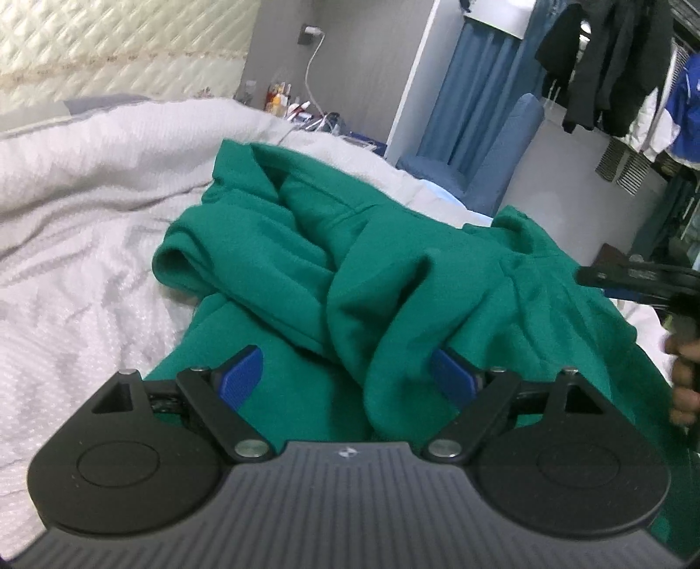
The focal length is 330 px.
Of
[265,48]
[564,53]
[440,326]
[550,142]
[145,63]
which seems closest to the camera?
[440,326]

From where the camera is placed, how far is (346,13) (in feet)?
3.317

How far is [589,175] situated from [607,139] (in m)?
0.291

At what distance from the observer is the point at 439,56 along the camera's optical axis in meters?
1.297

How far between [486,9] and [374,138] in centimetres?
124.6

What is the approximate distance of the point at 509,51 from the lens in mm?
1459

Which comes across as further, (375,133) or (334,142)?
(375,133)

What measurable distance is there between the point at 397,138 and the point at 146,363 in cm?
136.2

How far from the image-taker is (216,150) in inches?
16.47

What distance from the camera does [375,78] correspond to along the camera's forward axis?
1.128 metres

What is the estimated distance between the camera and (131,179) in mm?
306

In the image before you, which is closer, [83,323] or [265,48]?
[83,323]

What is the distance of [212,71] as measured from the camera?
722 millimetres

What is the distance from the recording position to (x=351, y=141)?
3.487 ft

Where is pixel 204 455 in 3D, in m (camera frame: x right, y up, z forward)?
(-0.030, -0.036, 0.053)

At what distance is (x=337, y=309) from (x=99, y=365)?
6.53 inches

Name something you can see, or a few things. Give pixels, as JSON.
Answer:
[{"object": "green garment", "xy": [350, 262]}]

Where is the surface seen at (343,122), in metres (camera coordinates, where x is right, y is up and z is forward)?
(-0.034, 0.595, 1.193)
